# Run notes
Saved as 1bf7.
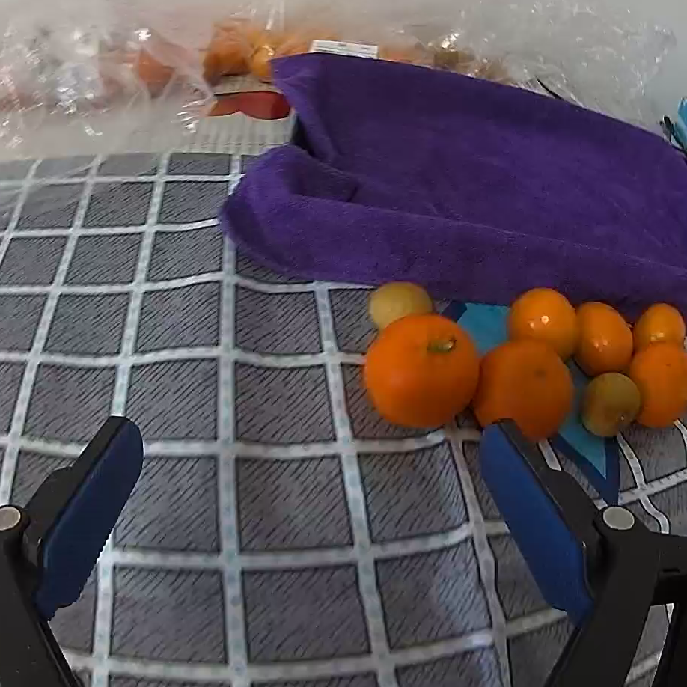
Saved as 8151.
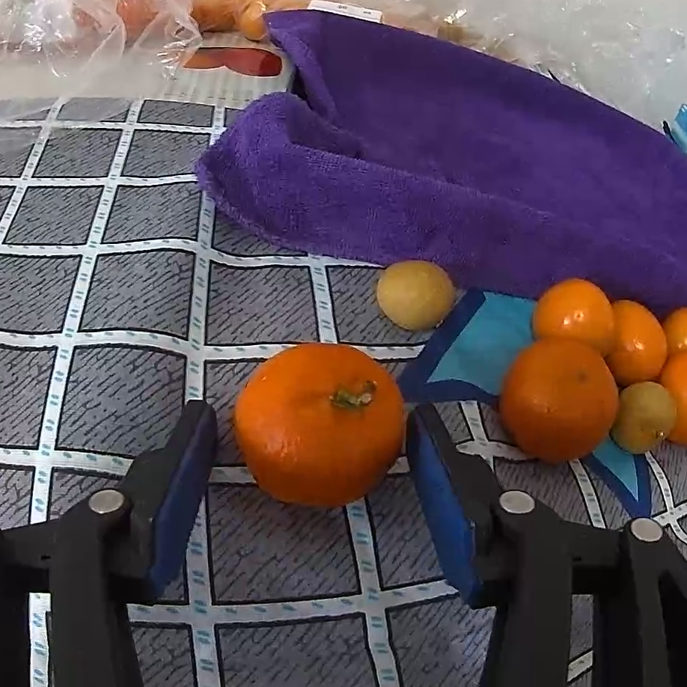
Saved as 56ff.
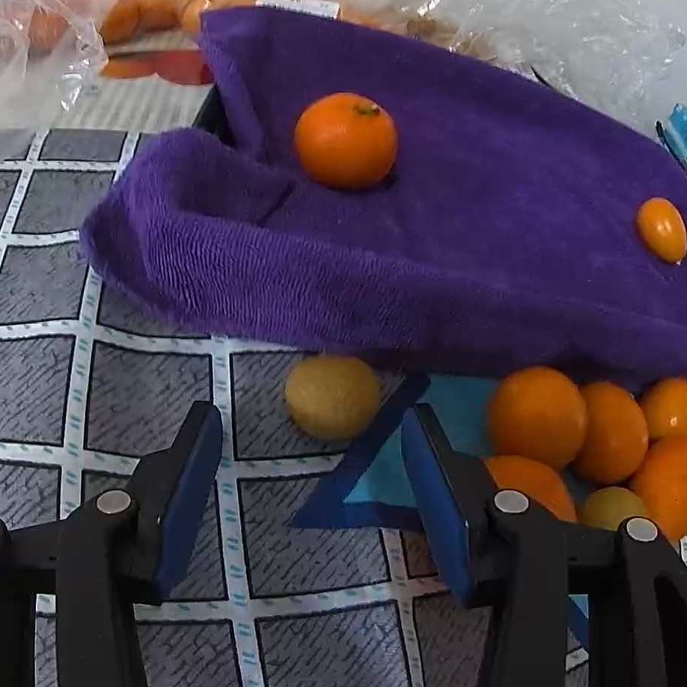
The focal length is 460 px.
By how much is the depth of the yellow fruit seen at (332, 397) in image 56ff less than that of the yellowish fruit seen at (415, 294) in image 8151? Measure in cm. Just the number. 2.9
